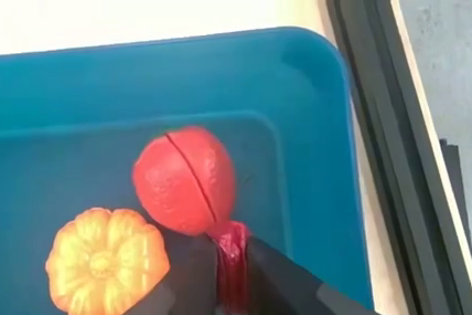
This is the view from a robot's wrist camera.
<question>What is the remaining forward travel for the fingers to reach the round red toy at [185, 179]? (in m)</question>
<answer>It's 0.044 m.</answer>
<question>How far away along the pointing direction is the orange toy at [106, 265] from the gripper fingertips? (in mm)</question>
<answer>Estimated 29 mm.</answer>
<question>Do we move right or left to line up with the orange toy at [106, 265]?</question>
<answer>Left.</answer>
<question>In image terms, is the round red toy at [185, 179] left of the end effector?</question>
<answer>yes</answer>
